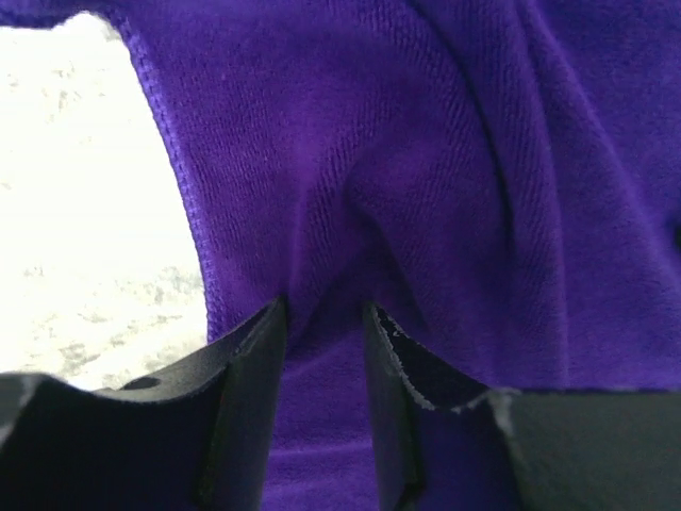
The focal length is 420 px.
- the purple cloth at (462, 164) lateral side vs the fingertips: Right.
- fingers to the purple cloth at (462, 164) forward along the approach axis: 0.027 m.
